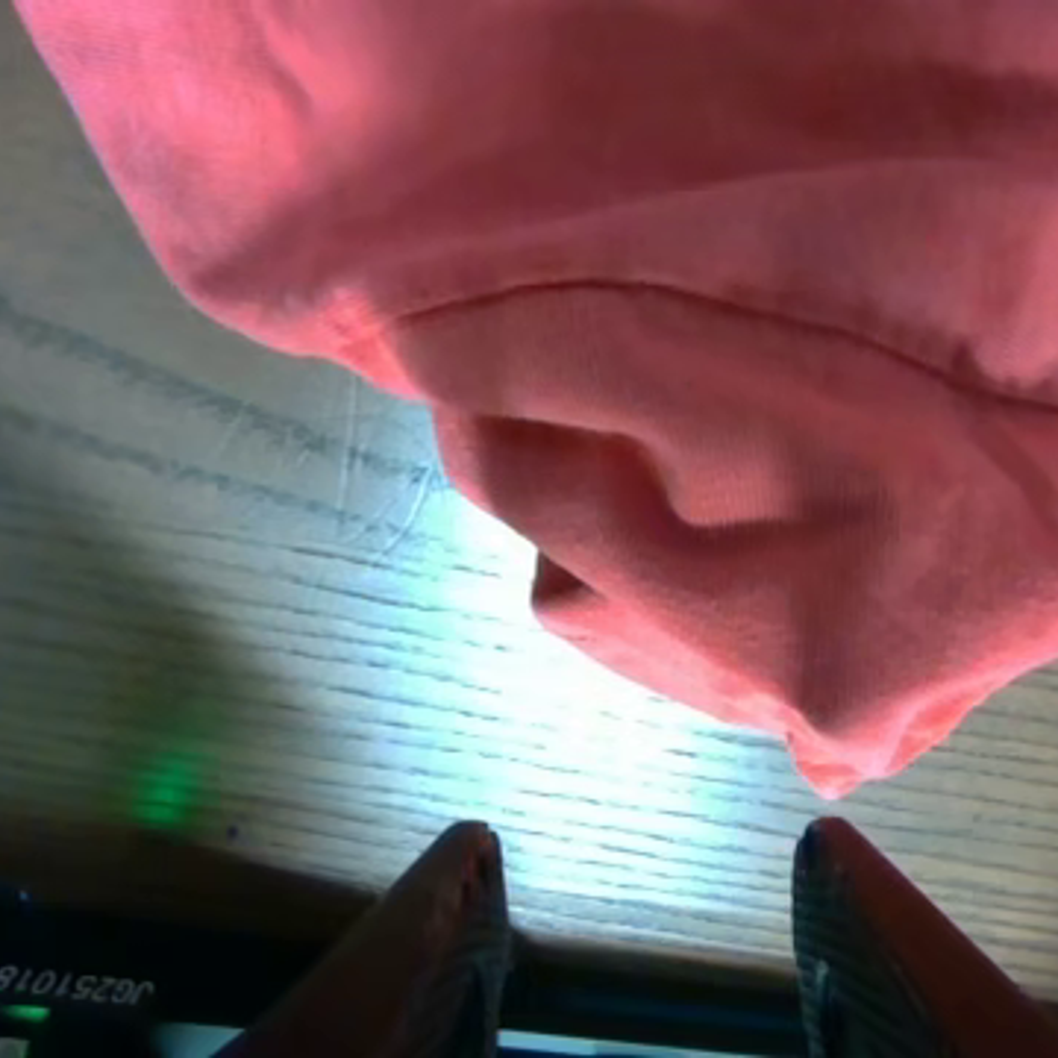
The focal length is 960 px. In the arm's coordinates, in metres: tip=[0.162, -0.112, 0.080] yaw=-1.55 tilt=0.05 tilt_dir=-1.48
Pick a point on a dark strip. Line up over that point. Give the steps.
Dark strip: pixel (13, 994)
Spot straight below the gripper: (627, 537)
Offset right in the image: about -0.130 m
Offset up in the image: about -0.104 m
Image right, in the arm's axes = (cos(yaw), sin(yaw)) = (cos(-1.55), sin(-1.55)) = (0.021, -1.000)
Image up, in the arm's axes = (-sin(yaw), cos(yaw)) = (1.000, 0.021)
Move = offset right * image right + offset up * image up = -0.130 * (0.021, -1.000) + (-0.104) * (1.000, 0.021) = (-0.107, 0.128) m
Goal = tip + move = (0.162, -0.112) + (-0.107, 0.128) = (0.055, 0.016) m
Distance to move = sqrt((-0.107)^2 + 0.128^2) = 0.167 m
Lined up already (within 0.02 m)? 0.167 >= 0.02, so no
